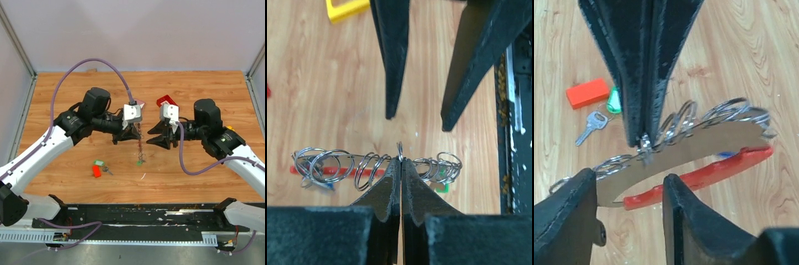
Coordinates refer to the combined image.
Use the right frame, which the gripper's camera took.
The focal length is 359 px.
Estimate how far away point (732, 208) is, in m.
0.42
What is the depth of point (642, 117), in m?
0.15
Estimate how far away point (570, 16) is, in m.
0.52
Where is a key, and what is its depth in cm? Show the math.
Location: (591, 127)
Edges: (576, 142), (604, 114)
Apparent span = √((604 − 576)² + (142 − 114)²) = 40 px
Real span ≈ 5.0 cm
Distance = focal length × real span / apparent span = 359 × 5.0 / 40 = 44.9 cm
